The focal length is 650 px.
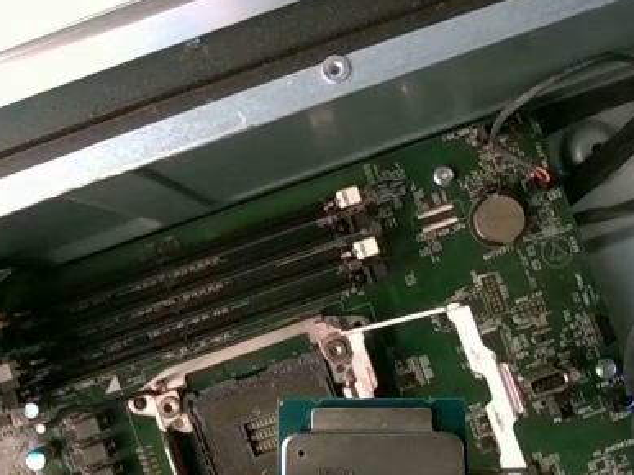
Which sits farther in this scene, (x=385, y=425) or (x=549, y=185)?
(x=549, y=185)

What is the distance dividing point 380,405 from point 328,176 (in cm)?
12.6

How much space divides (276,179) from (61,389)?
124mm

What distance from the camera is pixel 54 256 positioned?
261mm

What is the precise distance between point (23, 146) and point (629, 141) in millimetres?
237

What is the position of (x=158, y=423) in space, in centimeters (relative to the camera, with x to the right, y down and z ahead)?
(-6.3, 7.4, 25.8)

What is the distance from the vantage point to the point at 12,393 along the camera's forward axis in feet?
0.808

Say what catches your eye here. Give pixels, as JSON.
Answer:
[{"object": "cpu cover", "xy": [490, 385]}]

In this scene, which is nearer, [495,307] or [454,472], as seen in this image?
[454,472]

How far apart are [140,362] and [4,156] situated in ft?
0.525

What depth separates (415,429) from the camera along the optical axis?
146 mm

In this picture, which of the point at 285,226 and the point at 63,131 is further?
the point at 285,226

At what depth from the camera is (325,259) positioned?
0.851 ft

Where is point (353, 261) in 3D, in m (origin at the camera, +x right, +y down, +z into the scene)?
(0.014, 0.009, 0.257)

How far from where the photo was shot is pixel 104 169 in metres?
0.118

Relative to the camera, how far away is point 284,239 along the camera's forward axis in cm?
26.1

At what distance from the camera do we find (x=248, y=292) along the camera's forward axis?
261 mm

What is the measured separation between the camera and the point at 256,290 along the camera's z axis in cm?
26.1
